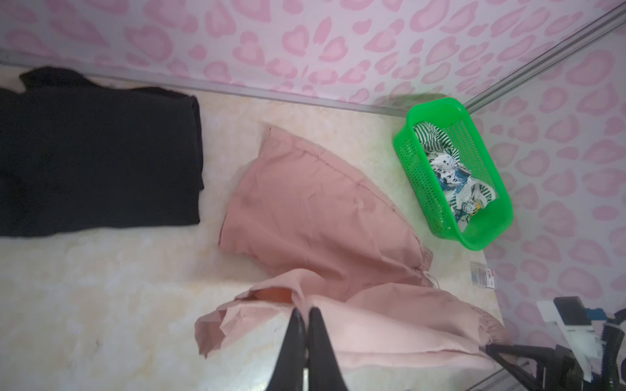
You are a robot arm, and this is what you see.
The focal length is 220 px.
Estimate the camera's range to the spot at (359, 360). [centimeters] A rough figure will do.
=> Around 23 centimeters
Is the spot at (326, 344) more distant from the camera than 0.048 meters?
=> Yep
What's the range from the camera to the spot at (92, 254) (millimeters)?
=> Around 340 millimeters
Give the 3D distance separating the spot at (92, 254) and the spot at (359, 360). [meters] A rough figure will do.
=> Around 0.41 meters
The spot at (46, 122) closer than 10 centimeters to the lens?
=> Nope
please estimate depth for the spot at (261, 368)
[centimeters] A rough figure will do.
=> Around 39 centimeters
